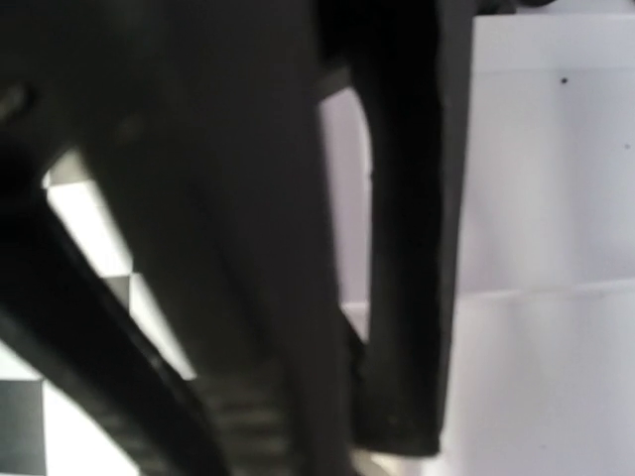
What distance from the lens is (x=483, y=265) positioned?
151mm

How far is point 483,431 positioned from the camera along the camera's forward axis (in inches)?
5.55

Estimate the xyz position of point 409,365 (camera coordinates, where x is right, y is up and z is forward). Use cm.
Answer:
(1.4, -1.8, 7.2)

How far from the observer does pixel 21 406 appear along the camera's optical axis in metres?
0.143

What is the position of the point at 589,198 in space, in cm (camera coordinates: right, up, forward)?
(9.0, 1.3, 15.2)

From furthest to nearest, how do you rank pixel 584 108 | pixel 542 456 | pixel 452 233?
pixel 584 108
pixel 542 456
pixel 452 233

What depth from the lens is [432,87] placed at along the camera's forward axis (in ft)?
0.190

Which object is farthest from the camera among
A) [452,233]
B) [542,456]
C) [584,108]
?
[584,108]

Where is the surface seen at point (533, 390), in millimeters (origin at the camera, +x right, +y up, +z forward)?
(66, -46, 142)

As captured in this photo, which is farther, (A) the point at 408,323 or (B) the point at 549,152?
(B) the point at 549,152

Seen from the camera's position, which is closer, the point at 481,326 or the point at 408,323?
the point at 408,323

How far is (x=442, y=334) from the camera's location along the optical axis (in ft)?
0.228

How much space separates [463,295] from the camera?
15.0 centimetres

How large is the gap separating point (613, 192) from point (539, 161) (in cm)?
2.7

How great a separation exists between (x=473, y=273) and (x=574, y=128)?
0.203 ft

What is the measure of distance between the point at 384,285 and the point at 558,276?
4.05 inches

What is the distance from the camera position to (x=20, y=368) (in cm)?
14.6

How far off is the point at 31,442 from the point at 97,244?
6.7 centimetres

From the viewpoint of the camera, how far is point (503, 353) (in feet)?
0.476

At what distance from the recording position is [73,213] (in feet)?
0.507

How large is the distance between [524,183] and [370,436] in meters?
0.108

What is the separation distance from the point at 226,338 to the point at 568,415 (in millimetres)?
142

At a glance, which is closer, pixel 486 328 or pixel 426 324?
pixel 426 324
